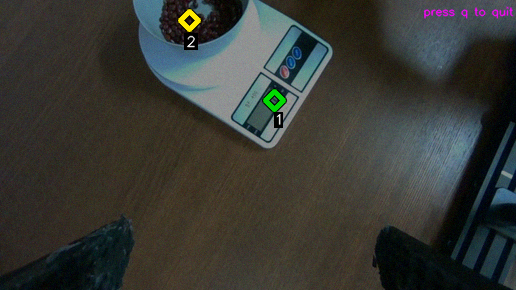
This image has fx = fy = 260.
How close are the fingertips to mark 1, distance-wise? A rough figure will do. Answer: The gap from the gripper tips to mark 1 is around 237 millimeters.
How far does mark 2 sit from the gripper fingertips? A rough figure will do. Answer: From the fingertips, the distance to mark 2 comes to 279 millimeters.
